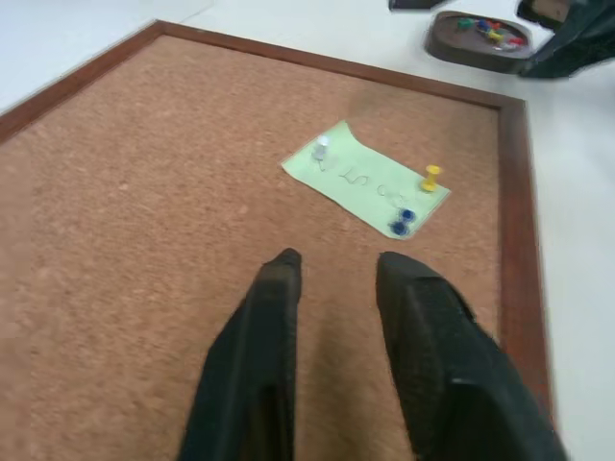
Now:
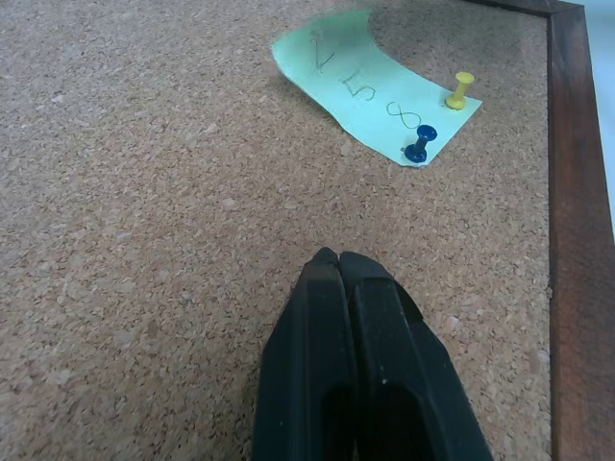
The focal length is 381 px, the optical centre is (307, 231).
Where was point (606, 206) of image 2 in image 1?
[539, 267]
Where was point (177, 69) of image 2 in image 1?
[212, 160]
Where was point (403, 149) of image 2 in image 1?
[389, 224]
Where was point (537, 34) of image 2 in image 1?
[490, 124]
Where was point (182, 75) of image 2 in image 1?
[216, 165]
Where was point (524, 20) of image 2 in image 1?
[480, 112]
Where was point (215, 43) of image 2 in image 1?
[240, 137]
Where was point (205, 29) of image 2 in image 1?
[231, 124]
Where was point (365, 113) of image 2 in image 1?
[360, 196]
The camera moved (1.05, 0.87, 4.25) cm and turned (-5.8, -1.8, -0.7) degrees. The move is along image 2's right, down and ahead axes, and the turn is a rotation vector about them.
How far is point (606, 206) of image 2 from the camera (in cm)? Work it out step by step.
Same point in image 1: (539, 267)
Lens distortion: too large to triangulate
Depth: about 12.3 cm
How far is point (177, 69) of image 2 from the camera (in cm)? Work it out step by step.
Same point in image 1: (212, 160)
Lens distortion: small
With the camera's turn undone = (212, 160) rotated by (5.8, 1.8, 0.7) degrees = (224, 119)
Parallax in y = 119 - 69 = 50 px
Pixels from centre = 119 - 231 = -112 px
Depth = (focal length * move down - pixels from centre * move ahead) / parallax = (381 * 0.87 - (-112) * 4.25) / 50 = (331.47 - (-476)) / 50 = 807.47 / 50 = 16.1 cm
